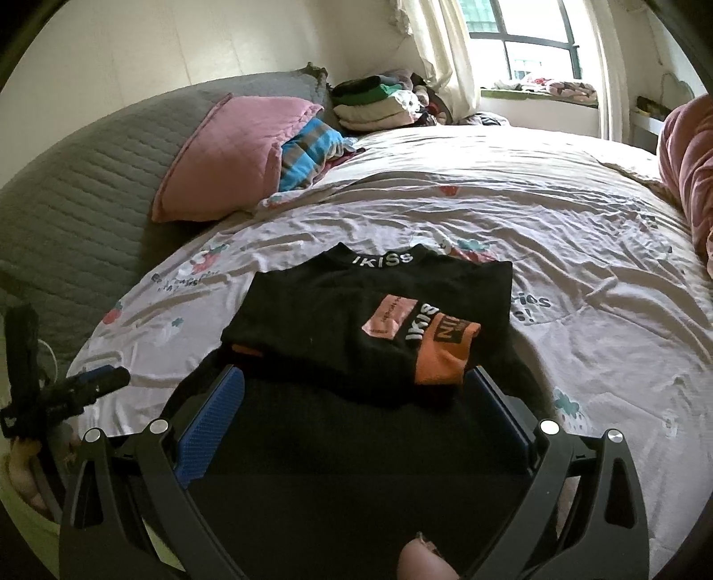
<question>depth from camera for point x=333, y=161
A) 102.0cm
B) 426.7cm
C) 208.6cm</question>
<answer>A)</answer>
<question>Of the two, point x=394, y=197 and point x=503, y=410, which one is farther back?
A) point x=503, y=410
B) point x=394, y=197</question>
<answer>B)</answer>
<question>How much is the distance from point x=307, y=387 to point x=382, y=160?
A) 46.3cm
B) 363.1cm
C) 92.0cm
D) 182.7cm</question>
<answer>C)</answer>
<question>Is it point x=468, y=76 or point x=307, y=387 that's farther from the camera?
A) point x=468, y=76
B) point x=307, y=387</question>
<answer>A)</answer>
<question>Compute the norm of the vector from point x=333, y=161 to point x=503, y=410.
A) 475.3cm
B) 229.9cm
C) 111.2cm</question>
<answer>C)</answer>
